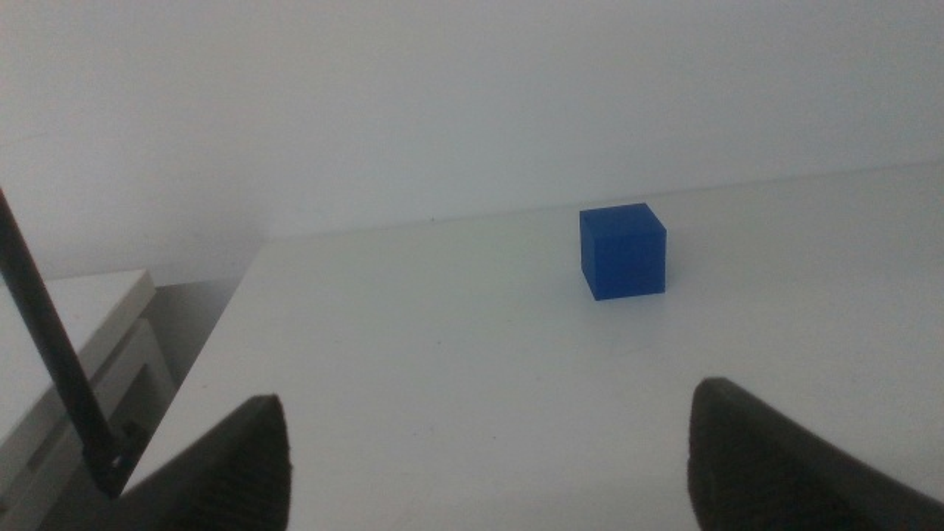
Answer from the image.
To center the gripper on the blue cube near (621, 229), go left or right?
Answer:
right
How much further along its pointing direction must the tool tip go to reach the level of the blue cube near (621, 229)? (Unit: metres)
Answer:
0.35m
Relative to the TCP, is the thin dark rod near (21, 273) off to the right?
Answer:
no
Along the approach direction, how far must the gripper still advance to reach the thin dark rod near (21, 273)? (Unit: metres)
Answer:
0.30m
